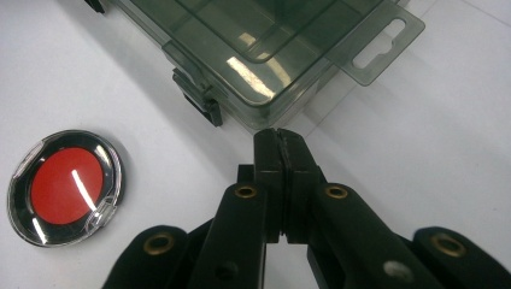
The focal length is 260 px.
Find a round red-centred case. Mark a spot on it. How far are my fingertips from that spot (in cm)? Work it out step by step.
Where the fingertips would meet: pixel (275, 159), depth ≈ 11.2 cm
Round red-centred case: pixel (66, 188), depth ≈ 13.6 cm
Forward = object depth − fingertip depth = 13.6 − 11.2 = 2.4 cm
Right of the fingertips ≈ -10.7 cm
Down from the fingertips ≈ 1.7 cm
Straight-line distance = √(forward² + right² + down²) = √(2.4² + (-10.7)² + 1.7²) = 11.1 cm
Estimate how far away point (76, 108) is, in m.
0.16
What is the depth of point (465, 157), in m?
0.13
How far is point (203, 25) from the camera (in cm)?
10.2
